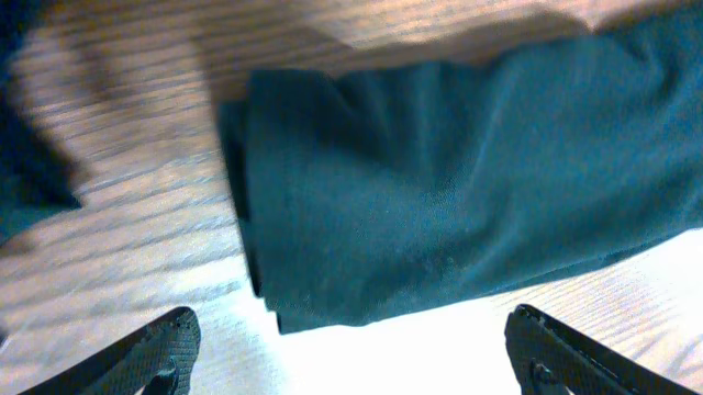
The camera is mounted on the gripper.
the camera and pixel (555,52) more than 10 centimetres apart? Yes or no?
yes
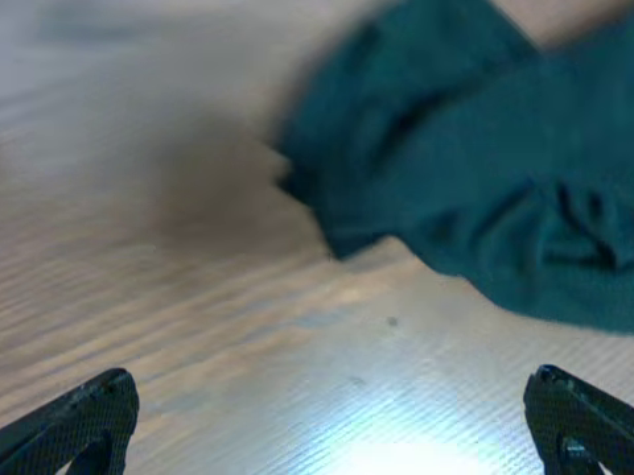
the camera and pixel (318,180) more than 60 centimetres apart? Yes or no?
no
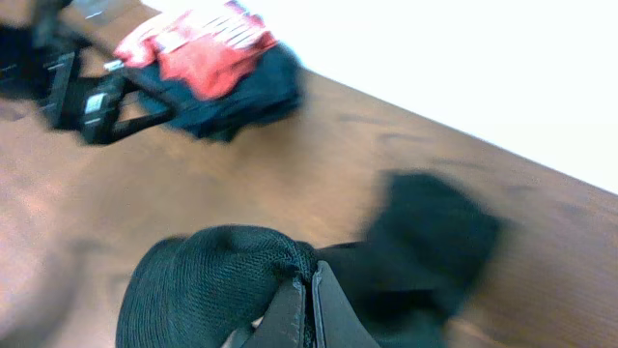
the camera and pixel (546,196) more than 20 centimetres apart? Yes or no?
yes
